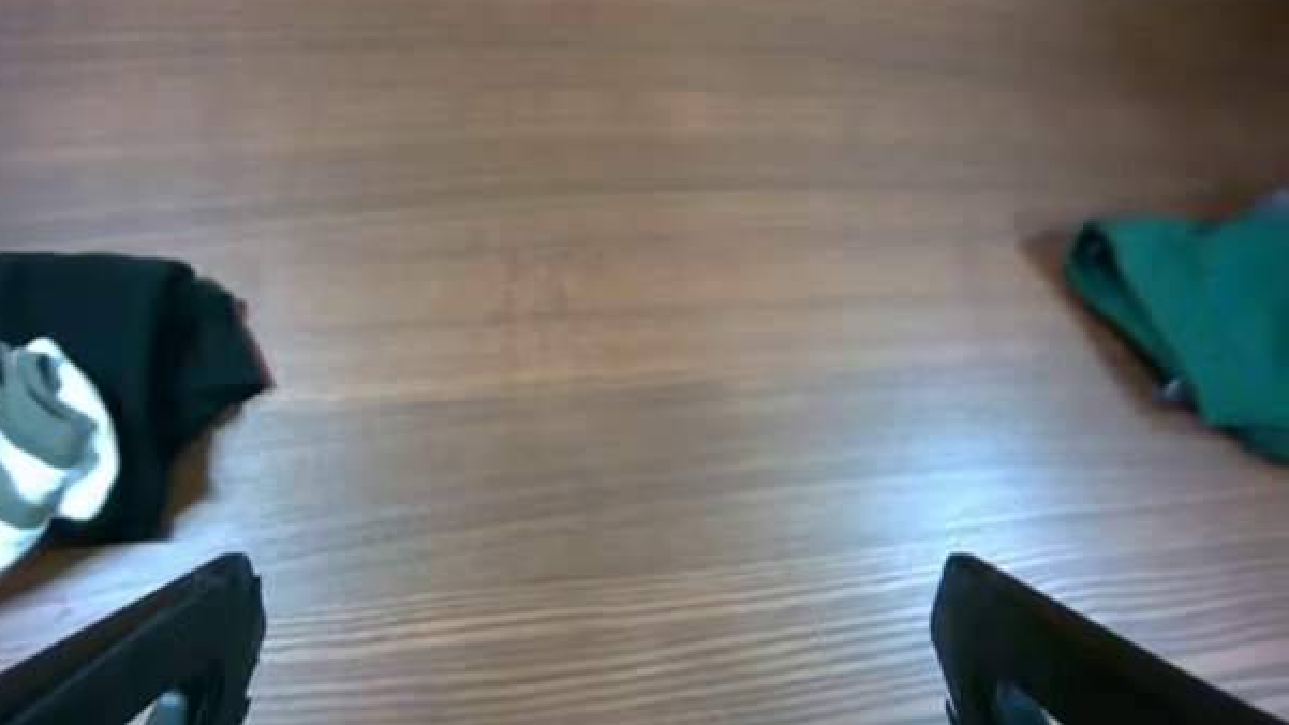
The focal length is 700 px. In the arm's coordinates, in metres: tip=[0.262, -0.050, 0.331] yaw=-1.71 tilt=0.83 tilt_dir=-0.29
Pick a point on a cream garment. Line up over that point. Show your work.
Cream garment: at (18, 457)
Going straight down, the gripper lands at: (505, 602)
Error right in the image ≈ -0.241 m
Error up in the image ≈ 0.062 m
Image right, in the arm's axes = (cos(yaw), sin(yaw)) = (cos(-1.71), sin(-1.71)) = (-0.139, -0.990)
Image up, in the arm's axes = (-sin(yaw), cos(yaw)) = (0.990, -0.139)
Move = error right * image right + error up * image up = -0.241 * (-0.139, -0.990) + 0.062 * (0.990, -0.139) = (0.095, 0.230) m
Target = tip + move = (0.262, -0.050) + (0.095, 0.230) = (0.357, 0.180) m
Length of the move = sqrt(0.095^2 + 0.230^2) = 0.249 m
Lined up to begin with (within 0.02 m)? 0.249 >= 0.02, so no
